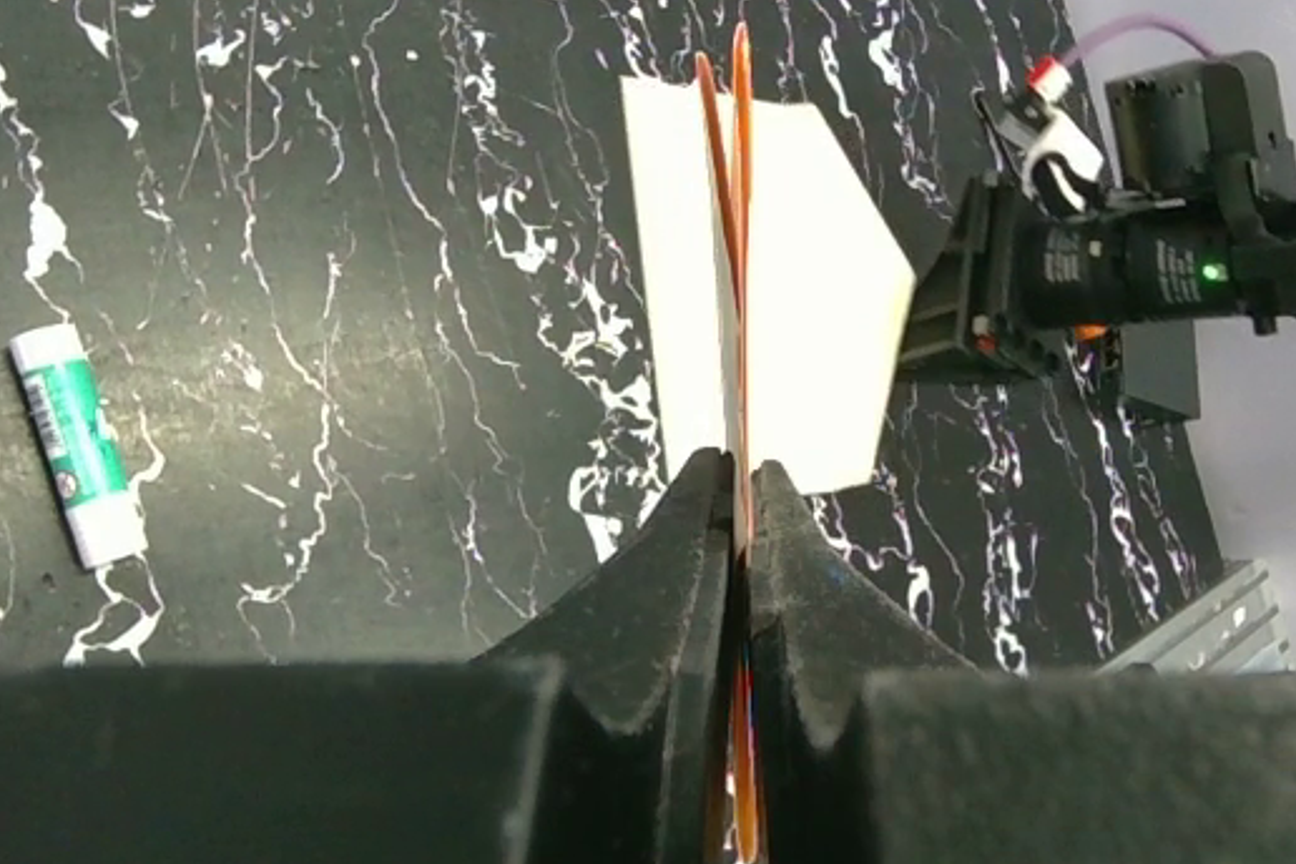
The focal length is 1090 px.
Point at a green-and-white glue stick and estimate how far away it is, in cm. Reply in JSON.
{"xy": [74, 440], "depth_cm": 35.5}
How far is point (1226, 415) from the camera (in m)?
0.853
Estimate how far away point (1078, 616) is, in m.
0.711
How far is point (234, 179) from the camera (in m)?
0.423
